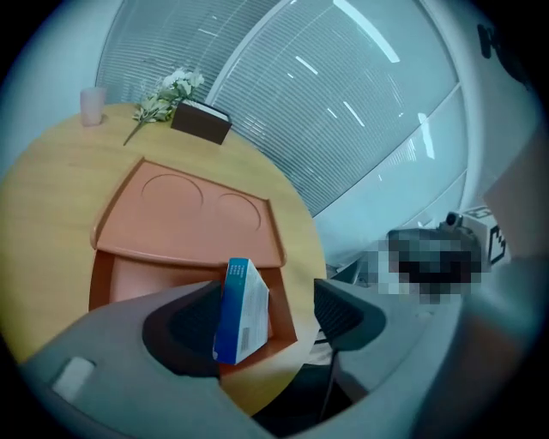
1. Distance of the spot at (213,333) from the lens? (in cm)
6.7
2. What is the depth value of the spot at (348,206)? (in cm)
103.5
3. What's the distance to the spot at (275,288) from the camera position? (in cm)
18.6
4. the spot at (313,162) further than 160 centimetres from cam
nope
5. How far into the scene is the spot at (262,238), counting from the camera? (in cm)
20.7
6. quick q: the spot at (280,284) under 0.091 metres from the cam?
nope
